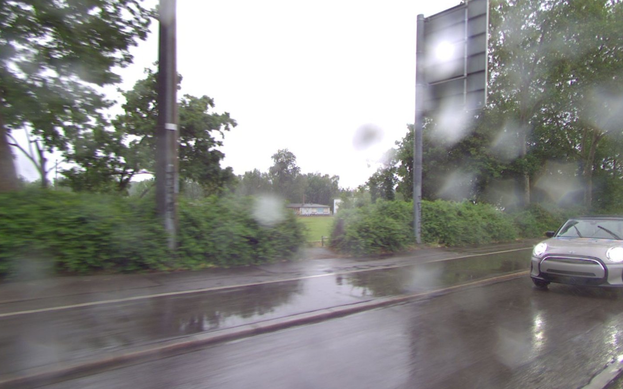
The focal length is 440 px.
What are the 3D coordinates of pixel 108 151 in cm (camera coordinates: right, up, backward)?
(-639, 131, -1368)

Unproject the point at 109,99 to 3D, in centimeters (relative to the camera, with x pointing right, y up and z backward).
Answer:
(-427, 194, -923)

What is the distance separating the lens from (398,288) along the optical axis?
15536mm

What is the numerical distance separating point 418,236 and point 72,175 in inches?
466

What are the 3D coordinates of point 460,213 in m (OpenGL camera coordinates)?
(5.72, -0.72, -16.95)

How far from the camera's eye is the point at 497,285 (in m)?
8.66

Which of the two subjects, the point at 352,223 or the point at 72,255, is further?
the point at 352,223

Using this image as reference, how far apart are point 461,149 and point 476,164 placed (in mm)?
1786

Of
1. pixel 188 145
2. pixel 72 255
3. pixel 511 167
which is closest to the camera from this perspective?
pixel 72 255

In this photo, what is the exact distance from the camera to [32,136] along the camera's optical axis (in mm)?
15960

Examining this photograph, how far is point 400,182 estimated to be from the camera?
1076 inches

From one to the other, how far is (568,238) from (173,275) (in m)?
7.79

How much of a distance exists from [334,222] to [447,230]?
4.29 m

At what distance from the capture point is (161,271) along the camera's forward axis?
28.4 feet

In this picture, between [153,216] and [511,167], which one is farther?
[511,167]

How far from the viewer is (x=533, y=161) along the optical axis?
24335 mm

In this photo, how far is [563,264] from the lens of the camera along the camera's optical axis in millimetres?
8118

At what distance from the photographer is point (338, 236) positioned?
13.0 meters

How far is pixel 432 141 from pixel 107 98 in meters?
20.0

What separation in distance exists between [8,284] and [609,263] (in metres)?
10.0

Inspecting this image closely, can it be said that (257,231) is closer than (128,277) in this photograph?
No

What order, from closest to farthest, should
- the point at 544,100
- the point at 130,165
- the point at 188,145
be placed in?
the point at 130,165, the point at 188,145, the point at 544,100

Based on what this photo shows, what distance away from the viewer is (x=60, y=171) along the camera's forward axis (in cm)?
1498
